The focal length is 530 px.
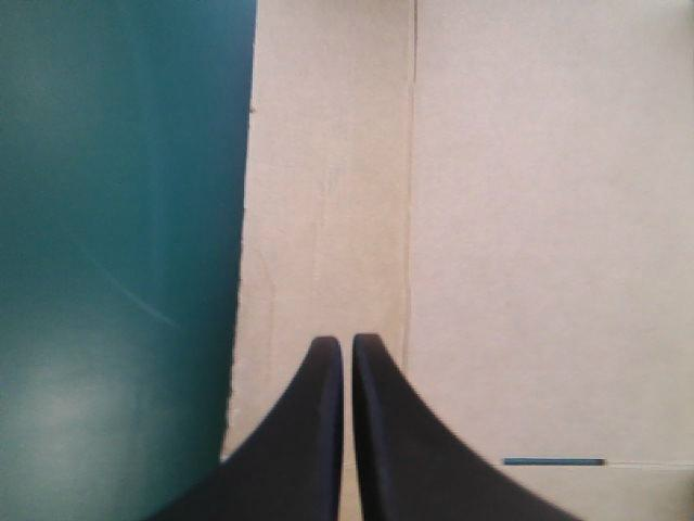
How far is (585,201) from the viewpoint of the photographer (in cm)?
32.6

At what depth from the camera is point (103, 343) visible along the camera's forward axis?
0.936 feet

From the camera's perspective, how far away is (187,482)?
0.28 m

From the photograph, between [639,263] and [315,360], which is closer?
[315,360]

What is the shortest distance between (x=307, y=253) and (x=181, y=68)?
0.13 meters

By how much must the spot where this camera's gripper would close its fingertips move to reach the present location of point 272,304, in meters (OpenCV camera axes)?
(-0.041, 0.008, 0.178)

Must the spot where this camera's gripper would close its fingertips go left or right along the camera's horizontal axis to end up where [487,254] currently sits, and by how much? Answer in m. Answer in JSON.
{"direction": "right", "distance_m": 0.083}

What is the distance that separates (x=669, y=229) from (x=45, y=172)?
0.36 meters

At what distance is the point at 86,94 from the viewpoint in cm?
31.0

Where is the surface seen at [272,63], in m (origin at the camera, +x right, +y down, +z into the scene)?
(-0.042, -0.102, 0.322)

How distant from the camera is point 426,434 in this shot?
0.08 metres

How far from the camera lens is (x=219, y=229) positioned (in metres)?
0.30

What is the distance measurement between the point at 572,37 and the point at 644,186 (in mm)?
103

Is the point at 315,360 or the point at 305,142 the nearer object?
the point at 315,360

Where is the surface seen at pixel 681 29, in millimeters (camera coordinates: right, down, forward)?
(218, -131, 348)

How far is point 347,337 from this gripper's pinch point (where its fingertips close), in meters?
0.18

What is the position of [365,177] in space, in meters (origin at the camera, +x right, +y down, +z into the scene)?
(0.014, -0.033, 0.316)

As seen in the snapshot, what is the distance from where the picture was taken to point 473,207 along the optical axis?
0.32m

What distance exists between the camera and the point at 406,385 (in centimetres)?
9.3

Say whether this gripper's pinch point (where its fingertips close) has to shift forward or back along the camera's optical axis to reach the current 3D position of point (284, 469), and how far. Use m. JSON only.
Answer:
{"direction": "back", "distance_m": 0.051}

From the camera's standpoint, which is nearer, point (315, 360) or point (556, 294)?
point (315, 360)

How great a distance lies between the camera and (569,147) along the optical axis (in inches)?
12.98

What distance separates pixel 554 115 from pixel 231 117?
0.643ft

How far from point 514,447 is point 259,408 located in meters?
0.14

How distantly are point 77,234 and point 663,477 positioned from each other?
354mm
